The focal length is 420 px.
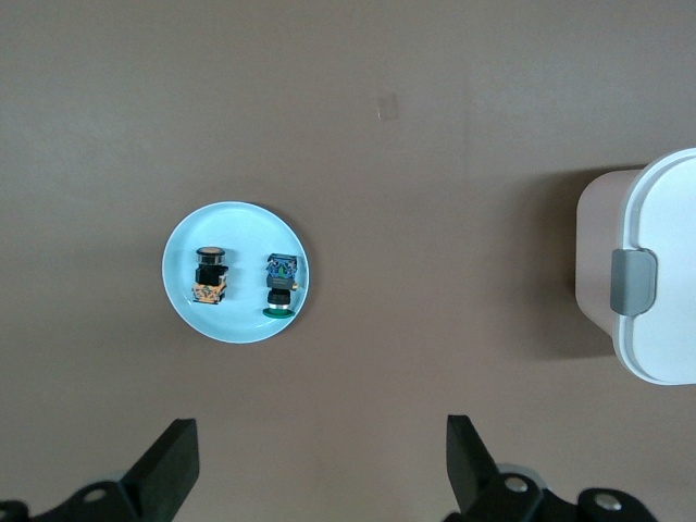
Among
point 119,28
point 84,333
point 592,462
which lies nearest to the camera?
point 119,28

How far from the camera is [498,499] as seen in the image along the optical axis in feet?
0.325

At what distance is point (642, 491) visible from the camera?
633 millimetres

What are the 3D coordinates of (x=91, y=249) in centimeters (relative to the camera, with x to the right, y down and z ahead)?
(-33.5, -2.1, 54.0)

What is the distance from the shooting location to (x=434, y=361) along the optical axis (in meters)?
0.581

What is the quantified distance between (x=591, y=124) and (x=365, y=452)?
533 mm

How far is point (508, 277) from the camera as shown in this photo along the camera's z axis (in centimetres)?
55.6

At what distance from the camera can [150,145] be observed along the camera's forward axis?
1.680 ft

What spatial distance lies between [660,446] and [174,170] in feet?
2.566

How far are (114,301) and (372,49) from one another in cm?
45.8

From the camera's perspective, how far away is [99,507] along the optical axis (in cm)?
9.8

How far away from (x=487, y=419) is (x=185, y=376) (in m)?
0.431

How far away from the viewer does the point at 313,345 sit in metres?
0.574

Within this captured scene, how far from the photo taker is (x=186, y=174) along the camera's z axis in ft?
1.709

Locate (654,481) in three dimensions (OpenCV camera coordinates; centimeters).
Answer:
(45.5, 32.4, 62.8)

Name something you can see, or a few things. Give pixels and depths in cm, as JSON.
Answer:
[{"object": "orange switch", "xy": [210, 276], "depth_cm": 51.9}, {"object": "plate", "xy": [239, 224], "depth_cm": 53.3}]

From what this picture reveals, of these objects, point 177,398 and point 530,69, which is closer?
point 530,69

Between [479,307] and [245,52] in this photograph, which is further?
[479,307]
